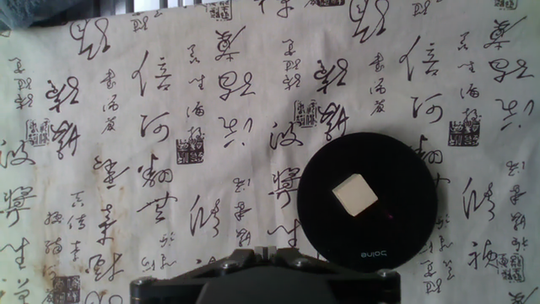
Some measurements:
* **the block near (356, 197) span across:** 32 millimetres
